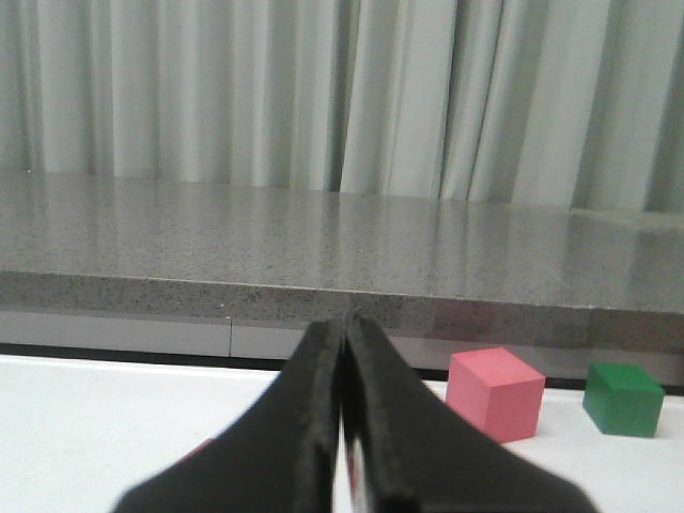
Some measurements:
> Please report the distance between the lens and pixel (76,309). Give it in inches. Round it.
about 22 inches
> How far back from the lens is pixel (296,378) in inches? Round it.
about 4 inches
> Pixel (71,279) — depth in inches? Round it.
about 21 inches
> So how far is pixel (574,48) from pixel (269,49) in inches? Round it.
about 25 inches
